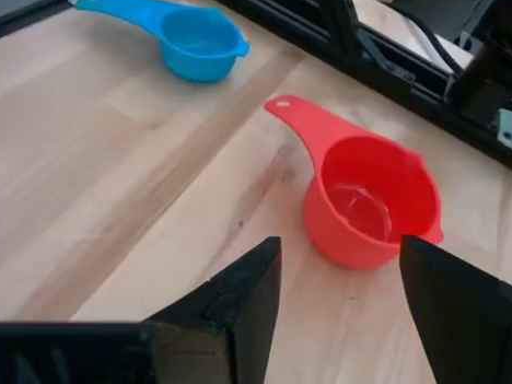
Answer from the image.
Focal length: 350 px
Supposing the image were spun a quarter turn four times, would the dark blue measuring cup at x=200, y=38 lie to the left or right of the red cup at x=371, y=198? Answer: left
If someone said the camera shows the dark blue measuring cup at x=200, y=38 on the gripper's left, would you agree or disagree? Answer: agree
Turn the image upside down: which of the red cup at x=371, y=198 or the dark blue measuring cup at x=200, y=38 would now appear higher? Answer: the red cup
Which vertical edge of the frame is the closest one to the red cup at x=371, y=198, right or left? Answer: right
